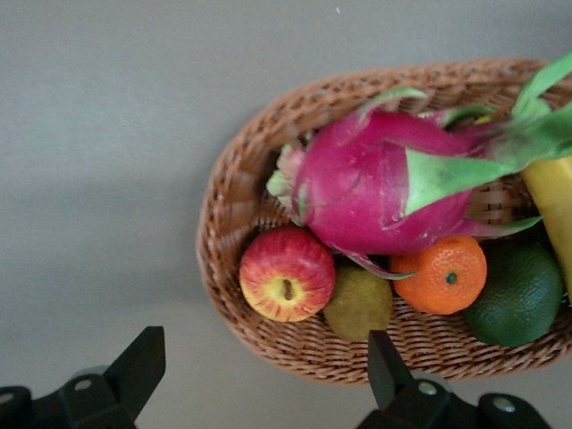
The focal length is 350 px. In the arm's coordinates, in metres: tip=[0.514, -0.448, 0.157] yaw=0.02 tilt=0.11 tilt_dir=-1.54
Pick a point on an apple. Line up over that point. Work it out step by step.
Apple: at (287, 274)
Where the gripper would land: (274, 282)
Error right in the image ≈ 0.009 m
Error up in the image ≈ 0.007 m
Image right, in the arm's axes = (cos(yaw), sin(yaw)) = (cos(0.02), sin(0.02)) = (1.000, 0.020)
Image up, in the arm's axes = (-sin(yaw), cos(yaw)) = (-0.020, 1.000)
Move = error right × image right + error up × image up = 0.009 × (1.000, 0.020) + 0.007 × (-0.020, 1.000) = (0.009, 0.007) m
Target = tip + move = (0.514, -0.448) + (0.009, 0.007) = (0.523, -0.441) m
Length of the move = √(0.009² + 0.007²) = 0.011 m
Lined up already (within 0.02 m)? 0.011 < 0.02, so yes
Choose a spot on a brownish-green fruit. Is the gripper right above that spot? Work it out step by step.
Brownish-green fruit: at (513, 312)
Where the gripper would land: (274, 282)
Error right in the image ≈ 0.177 m
Error up in the image ≈ -0.030 m
Image right, in the arm's axes = (cos(yaw), sin(yaw)) = (cos(0.02), sin(0.02)) = (1.000, 0.020)
Image up, in the arm's axes = (-sin(yaw), cos(yaw)) = (-0.020, 1.000)
Move = error right × image right + error up × image up = 0.177 × (1.000, 0.020) + (-0.030) × (-0.020, 1.000) = (0.178, -0.026) m
Target = tip + move = (0.514, -0.448) + (0.178, -0.026) = (0.692, -0.474) m
Length of the move = √(0.178² + (-0.026)²) = 0.180 m
Lined up (within 0.02 m)? 0.180 ≥ 0.02, so no
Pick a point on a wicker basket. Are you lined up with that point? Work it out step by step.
Wicker basket: at (438, 344)
Where the gripper would land: (274, 282)
Error right in the image ≈ 0.139 m
Error up in the image ≈ -0.077 m
Image right, in the arm's axes = (cos(yaw), sin(yaw)) = (cos(0.02), sin(0.02)) = (1.000, 0.020)
Image up, in the arm's axes = (-sin(yaw), cos(yaw)) = (-0.020, 1.000)
Move = error right × image right + error up × image up = 0.139 × (1.000, 0.020) + (-0.077) × (-0.020, 1.000) = (0.141, -0.074) m
Target = tip + move = (0.514, -0.448) + (0.141, -0.074) = (0.655, -0.522) m
Length of the move = √(0.141² + (-0.074)²) = 0.159 m
Lined up (within 0.02 m)? 0.159 ≥ 0.02, so no
